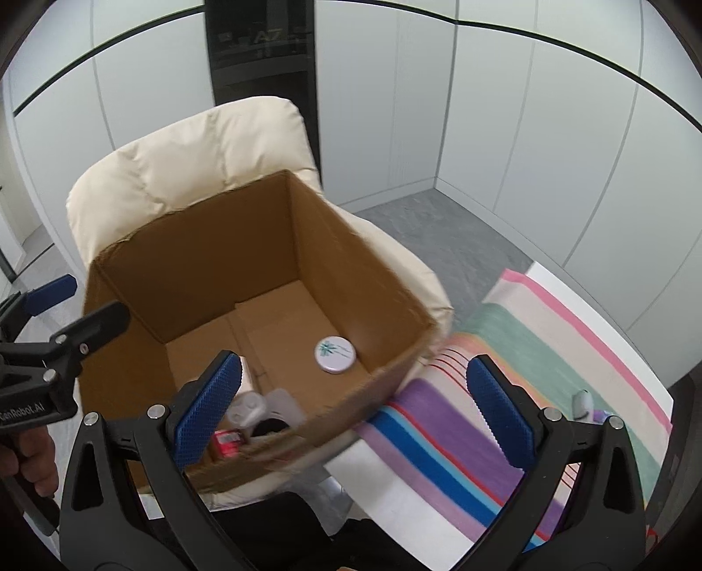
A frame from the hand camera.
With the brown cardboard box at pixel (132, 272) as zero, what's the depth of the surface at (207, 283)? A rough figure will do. 97mm
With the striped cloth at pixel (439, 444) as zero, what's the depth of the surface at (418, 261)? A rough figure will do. 106mm
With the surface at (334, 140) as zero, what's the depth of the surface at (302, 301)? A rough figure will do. -559mm
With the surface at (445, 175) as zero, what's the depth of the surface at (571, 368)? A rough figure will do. -1112mm
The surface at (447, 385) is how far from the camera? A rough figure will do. 318mm
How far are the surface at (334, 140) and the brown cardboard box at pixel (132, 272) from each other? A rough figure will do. 954mm
